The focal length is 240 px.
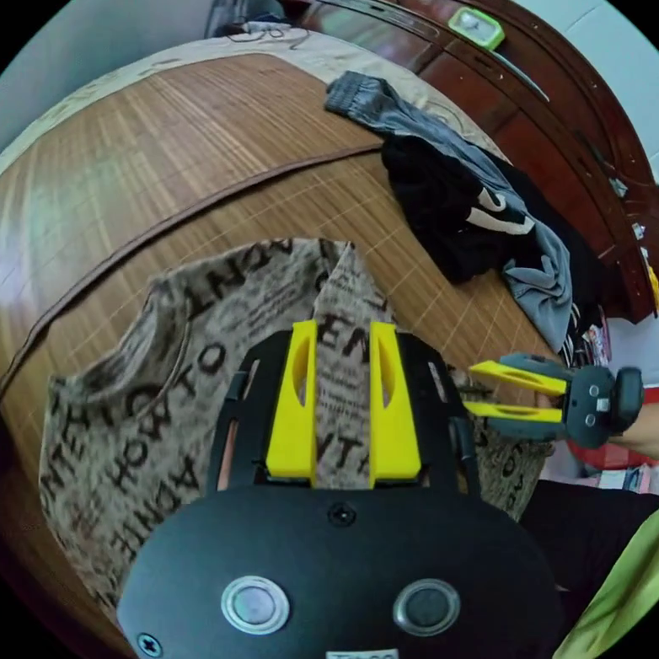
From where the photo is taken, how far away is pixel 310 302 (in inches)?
10.53

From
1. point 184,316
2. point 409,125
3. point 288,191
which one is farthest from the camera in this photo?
point 409,125

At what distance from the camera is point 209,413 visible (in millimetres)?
210

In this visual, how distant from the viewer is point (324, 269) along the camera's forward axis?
0.872 ft

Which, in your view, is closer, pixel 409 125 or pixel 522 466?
pixel 522 466

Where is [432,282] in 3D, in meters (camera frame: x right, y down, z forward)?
(0.158, -0.073, 0.340)

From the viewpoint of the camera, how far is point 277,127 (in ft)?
1.121

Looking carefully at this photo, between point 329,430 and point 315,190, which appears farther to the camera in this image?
point 315,190

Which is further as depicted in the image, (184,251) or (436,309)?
(436,309)

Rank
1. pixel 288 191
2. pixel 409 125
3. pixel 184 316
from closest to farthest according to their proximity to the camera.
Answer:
1. pixel 184 316
2. pixel 288 191
3. pixel 409 125

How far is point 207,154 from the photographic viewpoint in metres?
0.284

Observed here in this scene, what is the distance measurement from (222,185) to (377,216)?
235 millimetres

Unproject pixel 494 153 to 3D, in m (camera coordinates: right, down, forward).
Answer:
(0.519, -0.568, 0.517)

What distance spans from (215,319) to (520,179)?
2.887 ft

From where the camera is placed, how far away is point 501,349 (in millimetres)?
350

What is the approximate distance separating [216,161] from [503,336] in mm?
563

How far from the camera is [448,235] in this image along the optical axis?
36.0 centimetres

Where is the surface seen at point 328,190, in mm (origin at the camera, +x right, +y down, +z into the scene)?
(-4, -211, 327)

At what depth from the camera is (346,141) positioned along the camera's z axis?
0.383 m

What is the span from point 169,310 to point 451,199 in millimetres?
444

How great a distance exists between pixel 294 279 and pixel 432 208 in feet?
0.915

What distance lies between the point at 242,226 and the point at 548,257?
25.19 inches

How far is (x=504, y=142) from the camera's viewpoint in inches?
20.15
